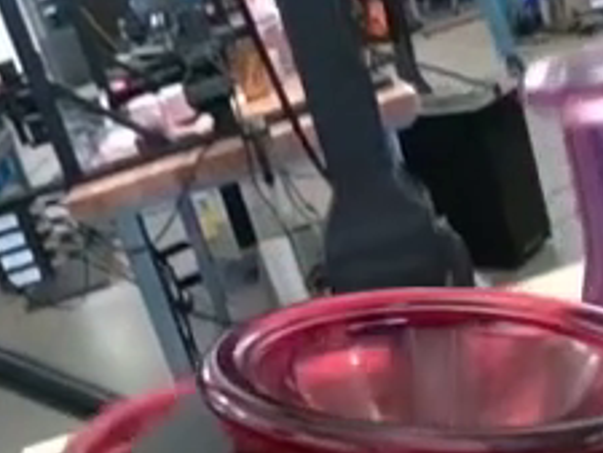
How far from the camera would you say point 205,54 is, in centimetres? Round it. 171 centimetres.
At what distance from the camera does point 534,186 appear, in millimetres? Somewhere near 2699 millimetres.
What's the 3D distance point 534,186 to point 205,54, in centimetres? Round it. Straight line: 137 centimetres.
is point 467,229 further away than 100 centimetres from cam yes
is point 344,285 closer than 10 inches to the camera no
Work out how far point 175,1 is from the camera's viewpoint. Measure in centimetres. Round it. The depth is 305 centimetres.
